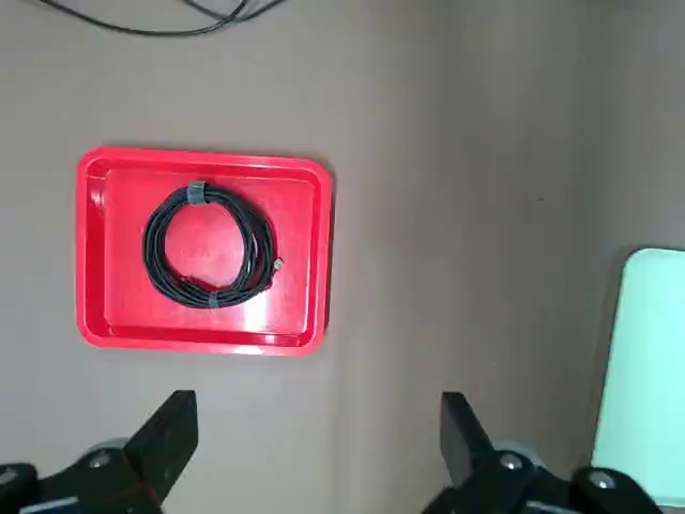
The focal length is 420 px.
To be in the horizontal centre of the wrist-camera image, the red tray located at (122, 182) would need to be nudged to the right.
The red tray located at (122, 182) reaches the grey strap located at (196, 187) after moving, by the camera's directions, 4 inches right, 1 inch down and 1 inch back.
